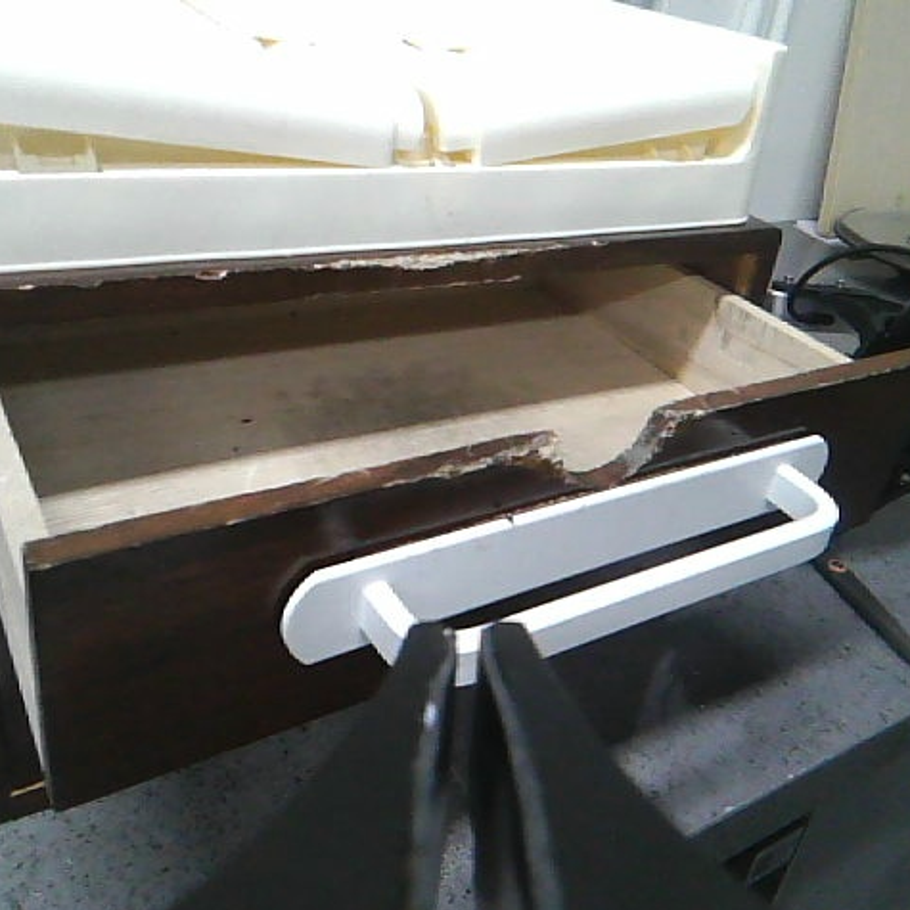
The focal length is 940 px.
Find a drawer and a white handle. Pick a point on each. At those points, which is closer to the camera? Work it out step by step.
Drawer: at (188, 445), depth: about 35.0 cm
White handle: at (349, 604), depth: about 23.6 cm
Compare the depths: 23.6 < 35.0
Closer to the camera: white handle
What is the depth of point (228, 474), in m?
0.339
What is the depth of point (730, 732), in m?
0.432
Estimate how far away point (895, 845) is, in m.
0.568
